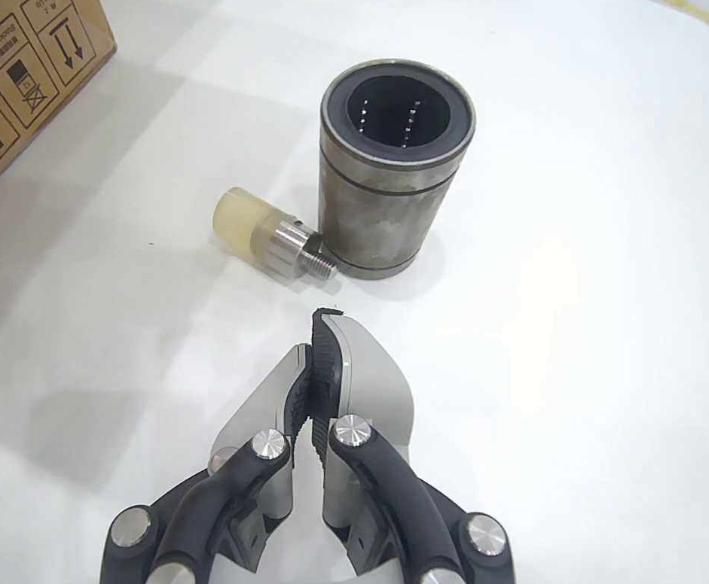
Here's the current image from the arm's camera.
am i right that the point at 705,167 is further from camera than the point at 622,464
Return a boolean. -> true
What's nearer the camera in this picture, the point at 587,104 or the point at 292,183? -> point at 292,183
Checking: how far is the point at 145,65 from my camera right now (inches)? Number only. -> 9.1
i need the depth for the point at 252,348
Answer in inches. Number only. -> 6.3
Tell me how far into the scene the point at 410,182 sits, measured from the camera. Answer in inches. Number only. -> 5.0
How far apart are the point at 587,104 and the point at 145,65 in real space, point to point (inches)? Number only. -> 11.2
